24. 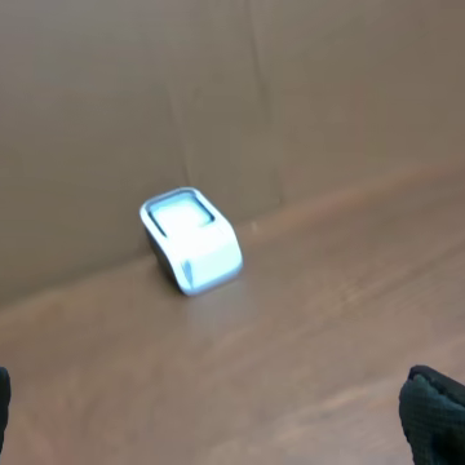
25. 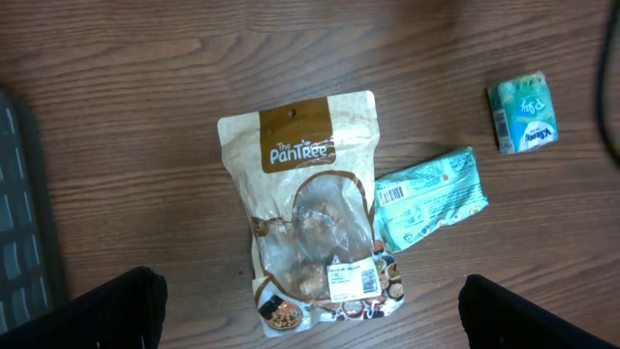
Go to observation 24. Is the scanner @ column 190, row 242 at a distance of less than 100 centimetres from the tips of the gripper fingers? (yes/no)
yes

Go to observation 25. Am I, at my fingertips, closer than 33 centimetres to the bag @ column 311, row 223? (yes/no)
yes

